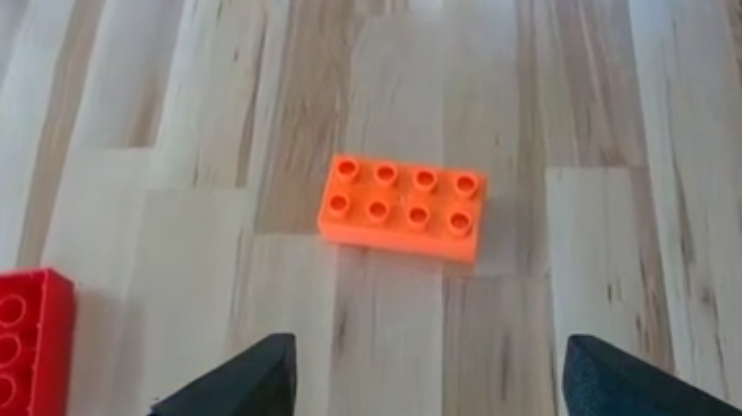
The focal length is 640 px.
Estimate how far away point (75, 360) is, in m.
0.27
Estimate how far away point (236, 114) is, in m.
0.30
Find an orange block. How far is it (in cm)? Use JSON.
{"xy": [403, 208], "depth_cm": 25.3}
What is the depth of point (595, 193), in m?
0.27
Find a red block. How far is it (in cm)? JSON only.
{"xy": [16, 350], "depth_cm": 25.2}
